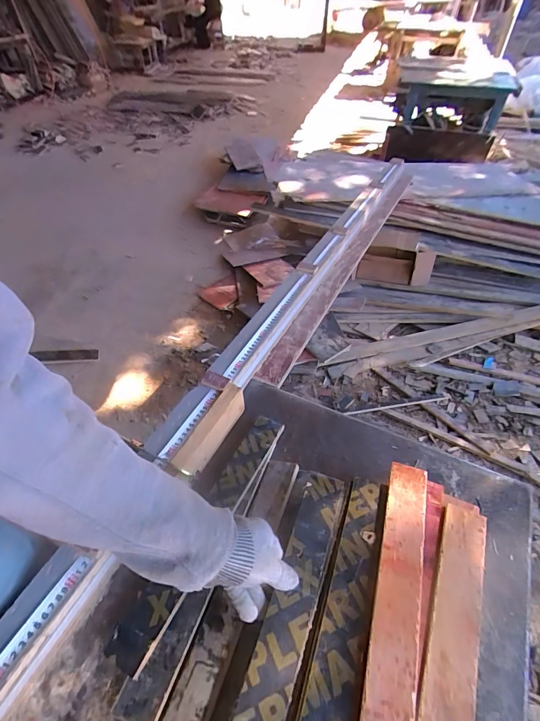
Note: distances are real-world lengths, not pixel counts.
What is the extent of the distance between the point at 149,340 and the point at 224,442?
4.429 feet

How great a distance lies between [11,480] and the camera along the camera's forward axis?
287 millimetres

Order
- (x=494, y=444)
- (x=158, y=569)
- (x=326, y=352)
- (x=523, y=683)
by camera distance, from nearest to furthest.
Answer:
1. (x=158, y=569)
2. (x=523, y=683)
3. (x=494, y=444)
4. (x=326, y=352)

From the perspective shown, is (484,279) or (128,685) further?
(484,279)

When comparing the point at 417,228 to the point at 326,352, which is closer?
the point at 326,352

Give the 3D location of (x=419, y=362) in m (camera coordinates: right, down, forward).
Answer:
(0.656, 0.008, 1.581)

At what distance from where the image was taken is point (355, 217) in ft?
3.680

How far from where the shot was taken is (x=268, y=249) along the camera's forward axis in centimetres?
234.8

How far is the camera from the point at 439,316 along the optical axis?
1.709 m

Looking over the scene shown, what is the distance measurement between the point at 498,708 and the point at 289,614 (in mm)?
247

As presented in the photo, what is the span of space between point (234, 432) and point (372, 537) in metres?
0.288

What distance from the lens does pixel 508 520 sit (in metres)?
0.524

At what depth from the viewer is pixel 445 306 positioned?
1.683 meters

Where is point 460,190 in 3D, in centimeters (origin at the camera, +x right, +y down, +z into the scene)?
(104.9, -93.3, 198.1)

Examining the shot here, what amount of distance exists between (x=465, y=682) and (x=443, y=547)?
129mm

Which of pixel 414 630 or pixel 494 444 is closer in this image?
pixel 414 630

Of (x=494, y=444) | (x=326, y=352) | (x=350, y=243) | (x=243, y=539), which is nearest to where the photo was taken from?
(x=243, y=539)

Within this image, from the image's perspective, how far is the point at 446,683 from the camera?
0.359 meters

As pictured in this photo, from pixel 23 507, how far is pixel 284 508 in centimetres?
34.9

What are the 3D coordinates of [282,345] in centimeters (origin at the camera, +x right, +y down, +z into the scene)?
(2.8, -3.3, 80.1)

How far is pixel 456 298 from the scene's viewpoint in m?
1.739

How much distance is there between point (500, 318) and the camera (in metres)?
1.622

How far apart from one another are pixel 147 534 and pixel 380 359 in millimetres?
1447
